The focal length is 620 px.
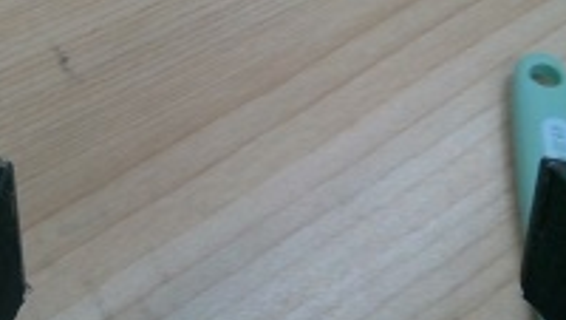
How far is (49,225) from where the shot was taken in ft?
0.481

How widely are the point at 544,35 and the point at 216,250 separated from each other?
11.1cm

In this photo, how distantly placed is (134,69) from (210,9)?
3.0cm

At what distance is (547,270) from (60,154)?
115 millimetres

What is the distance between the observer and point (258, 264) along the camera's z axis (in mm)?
145

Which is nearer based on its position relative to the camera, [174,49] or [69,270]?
[69,270]

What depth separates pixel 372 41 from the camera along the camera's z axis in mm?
178

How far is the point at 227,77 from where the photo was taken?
0.557ft

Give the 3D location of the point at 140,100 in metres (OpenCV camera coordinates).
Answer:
(-0.039, -0.016, 0.165)

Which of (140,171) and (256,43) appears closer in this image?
(140,171)

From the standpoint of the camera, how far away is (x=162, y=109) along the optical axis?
0.164 m

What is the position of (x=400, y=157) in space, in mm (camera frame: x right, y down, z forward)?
(29, -1, 161)

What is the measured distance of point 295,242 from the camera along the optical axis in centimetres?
14.8

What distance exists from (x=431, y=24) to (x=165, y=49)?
7.6 cm

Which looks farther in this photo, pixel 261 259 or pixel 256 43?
pixel 256 43

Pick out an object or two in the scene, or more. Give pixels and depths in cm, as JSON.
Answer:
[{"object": "spatula handle", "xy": [553, 120], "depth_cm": 16.0}]

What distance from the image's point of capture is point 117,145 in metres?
0.158

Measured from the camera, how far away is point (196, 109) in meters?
0.164
